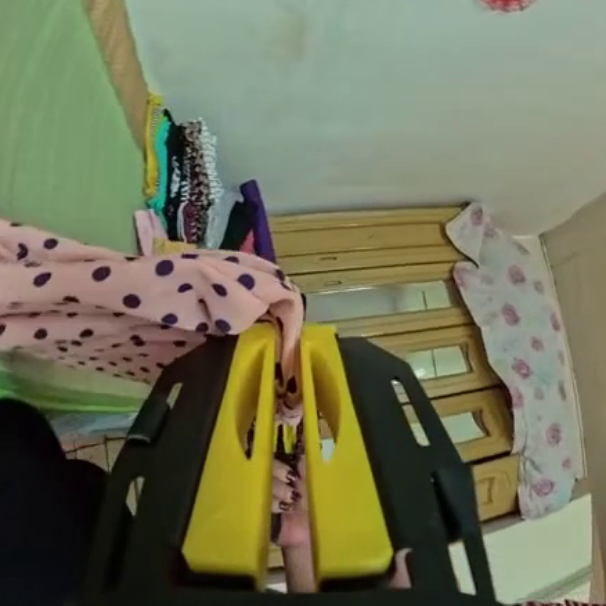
Need depth of the point at (x=309, y=186) from the camera. Round it. Reply in plain English.

Depth: 2.3 m.

does the point at (x=325, y=284) sit closer to the lens than the point at (x=97, y=108) does
Yes or no?

no

Depth estimate for the point at (x=3, y=108), please. Round it. Reply in plain English.

Roughly 0.4 m from the viewpoint.

Let me know the depth of the point at (x=220, y=67). Round it. Reply in plain English.

About 1.3 m from the camera.

